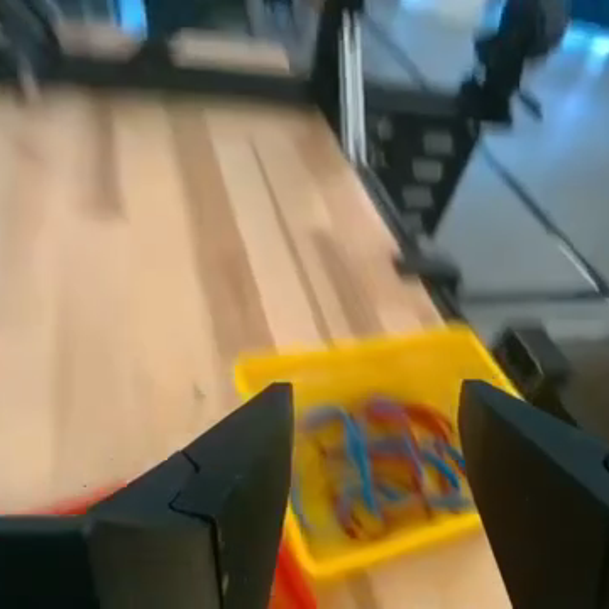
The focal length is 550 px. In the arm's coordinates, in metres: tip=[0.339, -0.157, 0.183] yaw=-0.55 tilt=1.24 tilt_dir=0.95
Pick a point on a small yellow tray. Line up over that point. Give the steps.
Small yellow tray: pixel (415, 366)
Going straight down, the gripper lands: below the image
Gap right in the image ≈ 0.071 m
Gap up in the image ≈ 0.169 m
Image right, in the arm's axes = (cos(yaw), sin(yaw)) = (cos(-0.55), sin(-0.55)) = (0.853, -0.523)
Image up, in the arm's axes = (-sin(yaw), cos(yaw)) = (0.523, 0.853)
Move = gap right * image right + gap up * image up = 0.071 * (0.853, -0.523) + 0.169 * (0.523, 0.853) = (0.149, 0.107) m
New position = tip + move = (0.339, -0.157) + (0.149, 0.107) = (0.488, -0.050) m
Length of the move = sqrt(0.149^2 + 0.107^2) = 0.183 m
Lined up before moving (within 0.02 m)? 0.183 >= 0.02, so no
